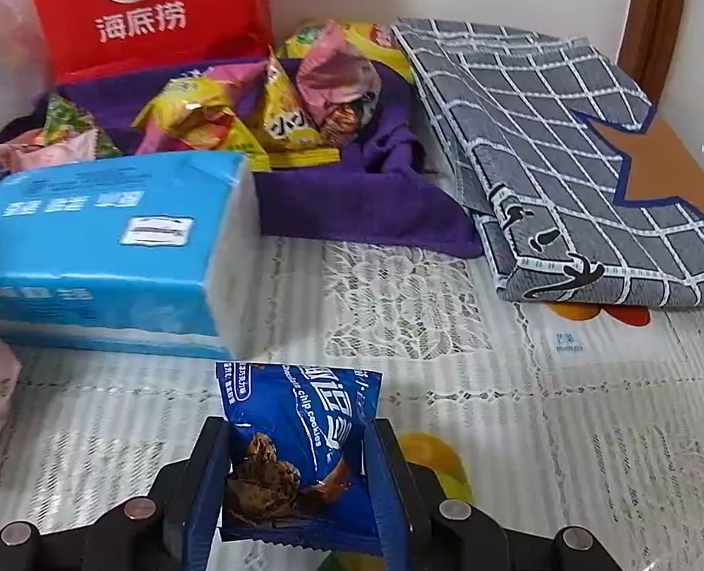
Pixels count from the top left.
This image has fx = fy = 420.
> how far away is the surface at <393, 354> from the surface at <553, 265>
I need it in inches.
Approximately 3.4 in.
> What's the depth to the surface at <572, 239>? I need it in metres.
Estimated at 0.193 m.
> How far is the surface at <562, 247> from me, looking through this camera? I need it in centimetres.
It's roughly 18.7 cm from the lens.
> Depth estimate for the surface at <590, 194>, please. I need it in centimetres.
Around 24.5 cm.
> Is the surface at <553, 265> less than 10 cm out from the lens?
nope
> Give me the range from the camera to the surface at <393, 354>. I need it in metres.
Estimated at 0.183 m.
